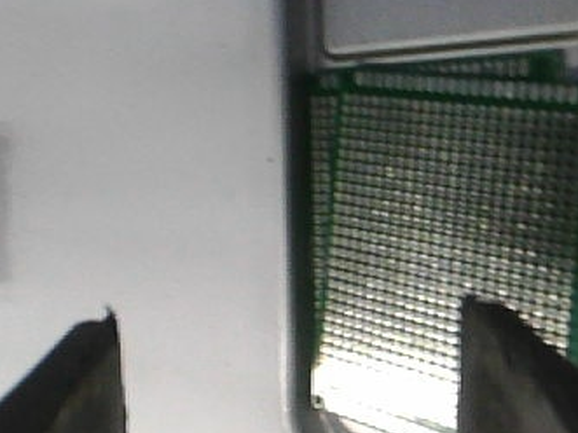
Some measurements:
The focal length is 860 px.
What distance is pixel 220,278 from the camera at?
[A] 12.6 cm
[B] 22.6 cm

B

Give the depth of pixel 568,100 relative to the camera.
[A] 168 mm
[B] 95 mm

A

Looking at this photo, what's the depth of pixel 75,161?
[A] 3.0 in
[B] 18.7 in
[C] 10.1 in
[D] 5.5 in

C

